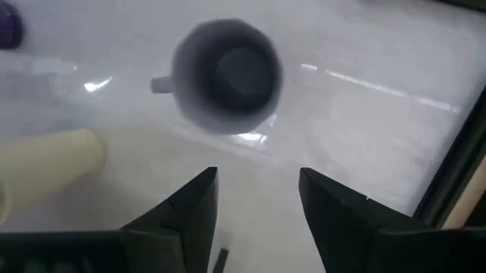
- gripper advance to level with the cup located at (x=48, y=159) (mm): 127
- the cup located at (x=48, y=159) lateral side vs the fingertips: left
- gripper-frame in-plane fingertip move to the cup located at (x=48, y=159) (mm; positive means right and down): [-207, 53]
